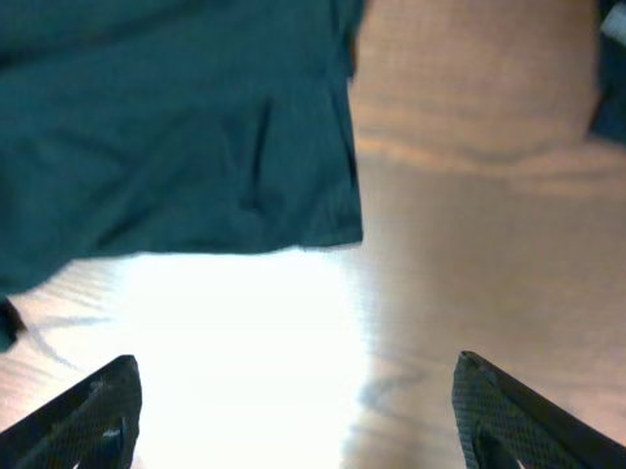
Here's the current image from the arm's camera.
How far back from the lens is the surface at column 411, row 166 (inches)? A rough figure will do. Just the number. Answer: 14
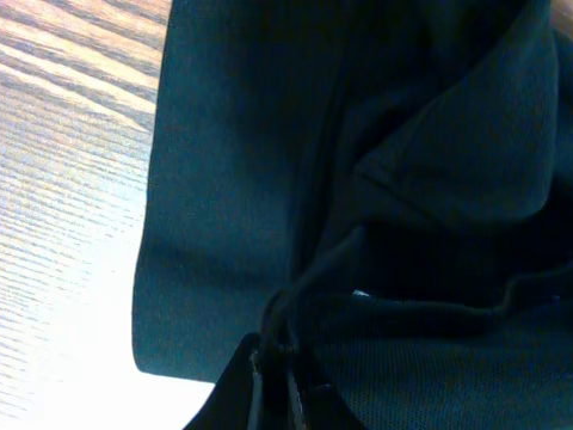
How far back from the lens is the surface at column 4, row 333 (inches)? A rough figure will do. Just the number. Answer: 7
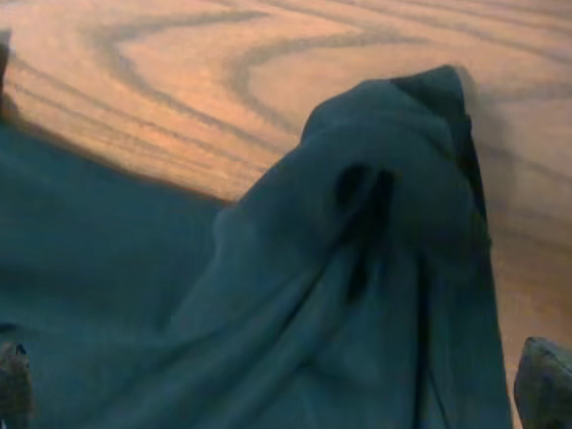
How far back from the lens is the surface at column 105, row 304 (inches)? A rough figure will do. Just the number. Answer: 10
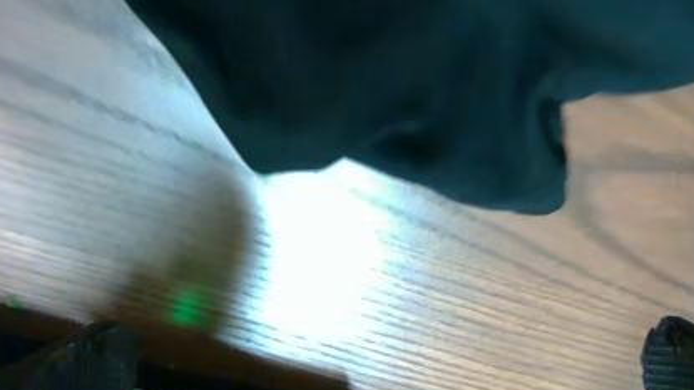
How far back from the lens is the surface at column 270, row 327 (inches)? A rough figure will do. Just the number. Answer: 11
